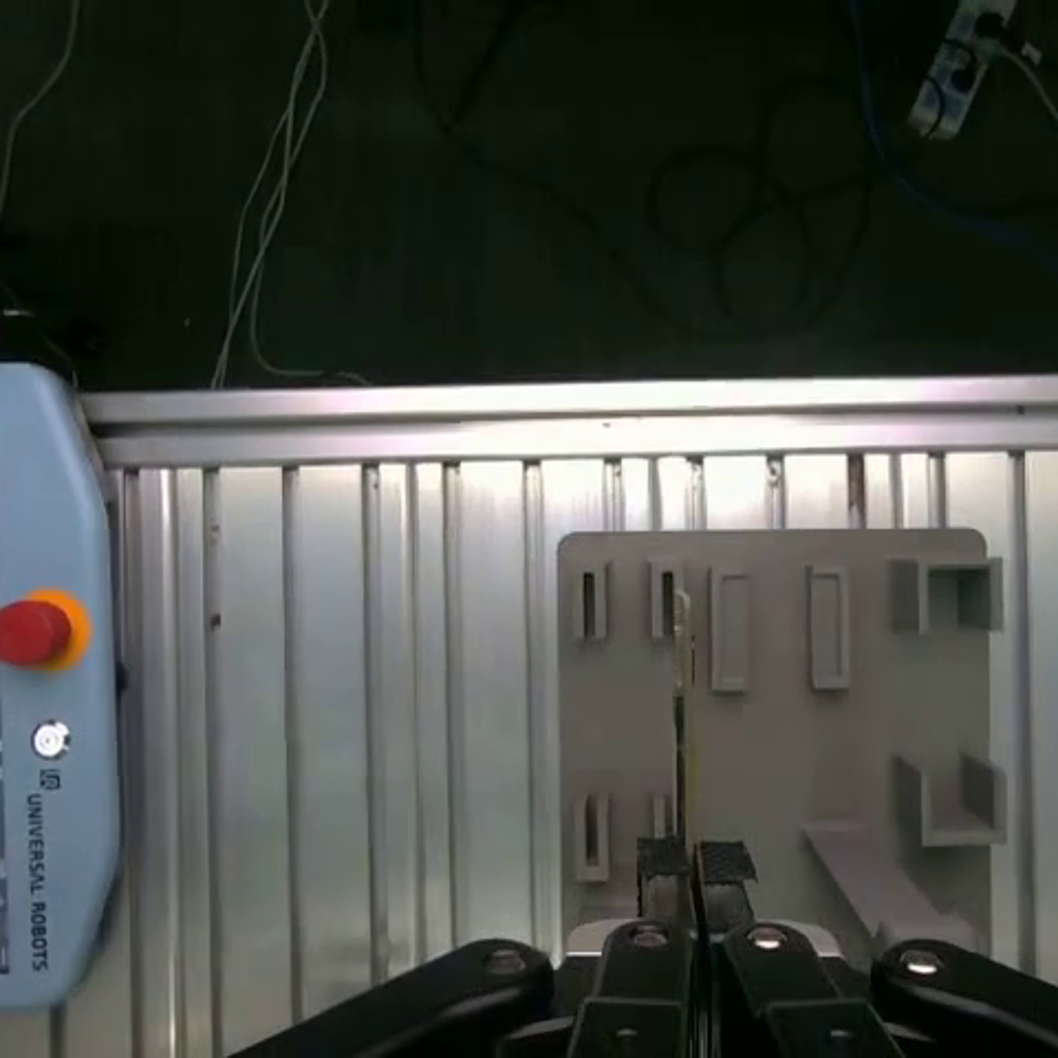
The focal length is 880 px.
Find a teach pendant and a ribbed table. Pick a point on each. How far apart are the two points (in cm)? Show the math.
Teach pendant: at (9, 686), depth ~ 39.4 cm
Ribbed table: at (331, 664), depth ~ 42.8 cm
Offset in the image plane ~ 13.7 cm
Depth offset = 42.8 - 39.4 = 3.4 cm
Straight-line distance = sqrt(offset in the image plane**2 + depth offset**2) = sqrt(13.7**2 + 3.4**2) = 14.1 cm
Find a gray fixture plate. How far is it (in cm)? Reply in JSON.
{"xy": [781, 761], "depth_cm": 41.9}
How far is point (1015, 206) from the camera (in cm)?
126.0
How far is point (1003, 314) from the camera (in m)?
1.26
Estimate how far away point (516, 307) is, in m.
1.26
